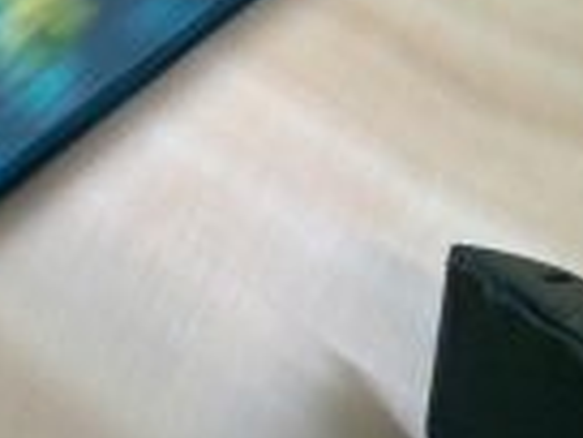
* **the point at (439, 375) or the point at (310, 221) farther away:** The point at (310, 221).
* **the point at (70, 345) vs the point at (507, 122) farther:** The point at (507, 122).
* **estimated 3D distance, the point at (435, 397) to the point at (135, 96):** 2 in.
* **depth of the point at (507, 328):** 3 in.
* **the point at (135, 96) z distance from camera:** 5 in.
* **sensor-to-point at (435, 397) distance:** 4 in.
* **the point at (507, 122) → the point at (439, 375) length:** 2 in.
